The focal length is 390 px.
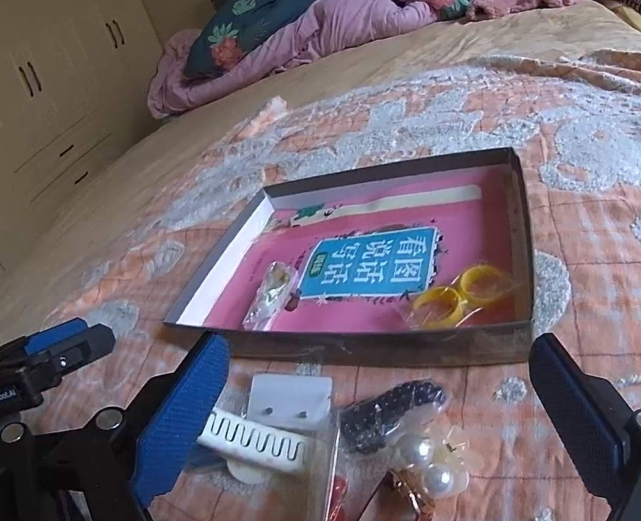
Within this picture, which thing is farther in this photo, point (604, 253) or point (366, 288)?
point (366, 288)

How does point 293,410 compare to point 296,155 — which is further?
point 296,155

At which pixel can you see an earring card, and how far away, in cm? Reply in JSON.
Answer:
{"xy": [290, 403], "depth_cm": 26.7}

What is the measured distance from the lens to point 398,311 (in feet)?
0.967

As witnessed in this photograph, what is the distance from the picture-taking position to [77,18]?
73.79 inches

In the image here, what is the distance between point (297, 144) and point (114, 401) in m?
0.497

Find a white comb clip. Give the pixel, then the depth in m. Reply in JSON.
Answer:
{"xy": [255, 436], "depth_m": 0.228}

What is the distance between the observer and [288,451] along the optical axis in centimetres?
22.6

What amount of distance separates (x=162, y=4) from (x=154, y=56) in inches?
16.40

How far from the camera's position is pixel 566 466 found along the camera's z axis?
0.158m

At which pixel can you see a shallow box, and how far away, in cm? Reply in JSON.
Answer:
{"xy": [383, 346], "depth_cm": 24.5}

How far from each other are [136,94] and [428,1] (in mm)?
2130

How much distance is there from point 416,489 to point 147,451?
0.514ft

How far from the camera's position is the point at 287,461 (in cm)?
22.1

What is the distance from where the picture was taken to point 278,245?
437 millimetres

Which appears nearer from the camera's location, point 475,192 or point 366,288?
point 366,288

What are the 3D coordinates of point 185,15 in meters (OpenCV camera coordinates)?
(-1.050, -1.726, 2.329)

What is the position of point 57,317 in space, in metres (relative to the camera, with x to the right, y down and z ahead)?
(-0.431, 0.099, 0.531)

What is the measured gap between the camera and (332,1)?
132.4 centimetres

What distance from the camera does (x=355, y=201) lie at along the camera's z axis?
1.453 feet
